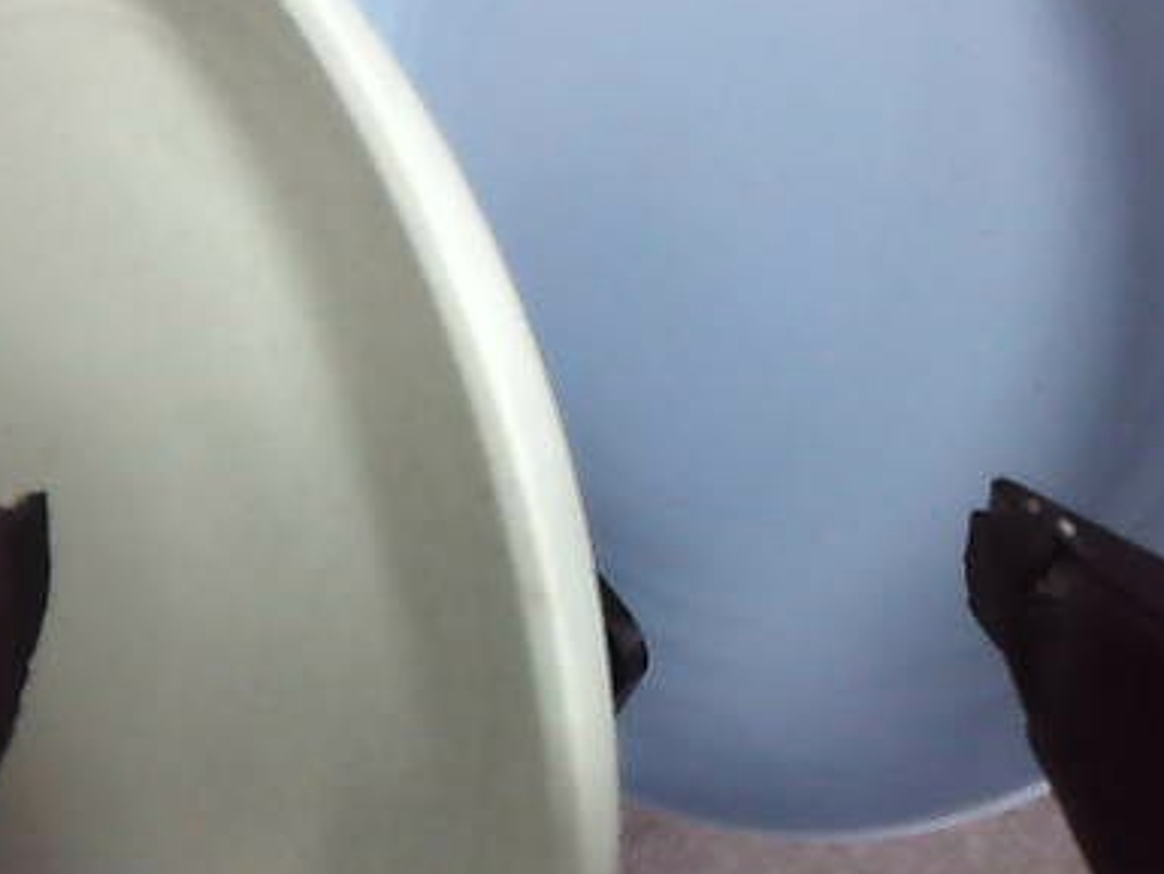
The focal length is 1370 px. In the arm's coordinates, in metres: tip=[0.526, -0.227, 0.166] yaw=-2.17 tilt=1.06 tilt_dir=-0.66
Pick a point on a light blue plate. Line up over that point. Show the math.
Light blue plate: at (893, 164)
Spot straight below the gripper: (517, 533)
Error right in the picture ≈ 0.059 m
Error up in the picture ≈ 0.078 m
Picture right, in the arm's axes = (cos(yaw), sin(yaw)) = (cos(-2.17), sin(-2.17)) = (-0.564, -0.826)
Picture up, in the arm's axes = (-sin(yaw), cos(yaw)) = (0.826, -0.564)
Move = error right * picture right + error up * picture up = 0.059 * (-0.564, -0.826) + 0.078 * (0.826, -0.564) = (0.031, -0.093) m
Target = tip + move = (0.526, -0.227) + (0.031, -0.093) = (0.557, -0.320) m
Distance to move = sqrt(0.031^2 + (-0.093)^2) = 0.098 m
Already lined up (within 0.02 m)? 0.098 >= 0.02, so no
